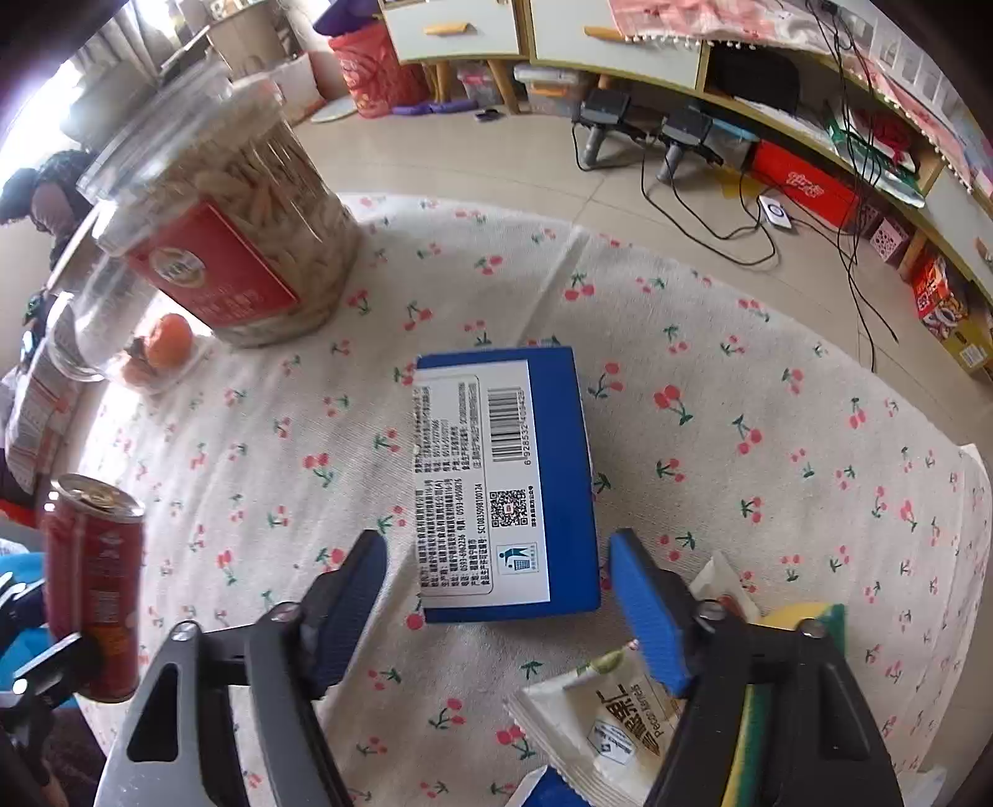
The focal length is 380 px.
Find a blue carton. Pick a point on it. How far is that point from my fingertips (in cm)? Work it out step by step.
Where the fingertips would meet: pixel (502, 542), depth: about 12.9 cm
Blue carton: pixel (516, 478), depth: about 11.7 cm
Forward = object depth - fingertip depth = 11.7 - 12.9 = -1.2 cm
Right of the fingertips: about 0.4 cm
Down from the fingertips: about -2.4 cm
Straight-line distance = sqrt(forward^2 + right^2 + down^2) = sqrt((-1.2)^2 + 0.4^2 + (-2.4)^2) = 2.7 cm
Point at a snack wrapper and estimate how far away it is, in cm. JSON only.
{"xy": [609, 727], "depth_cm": 9.8}
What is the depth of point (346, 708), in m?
0.120
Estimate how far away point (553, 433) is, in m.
0.121
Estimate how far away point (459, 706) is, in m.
0.120
